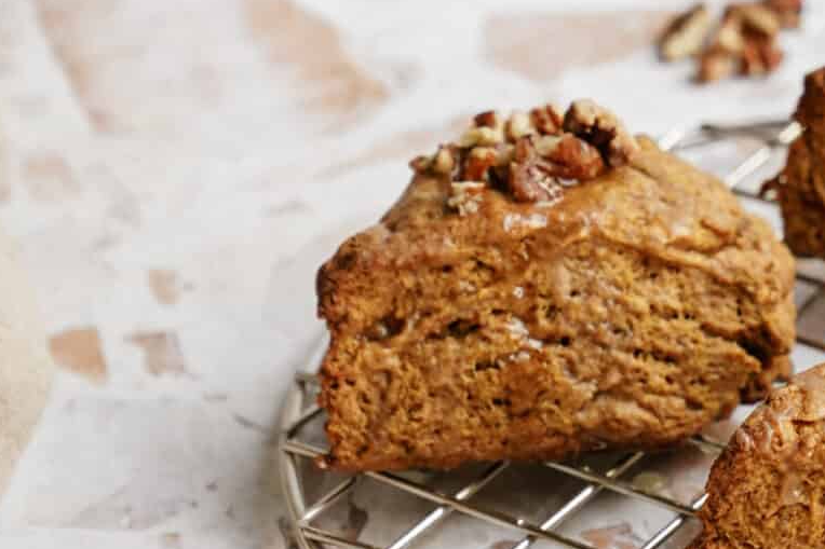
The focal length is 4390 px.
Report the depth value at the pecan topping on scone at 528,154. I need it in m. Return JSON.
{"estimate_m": 0.805}
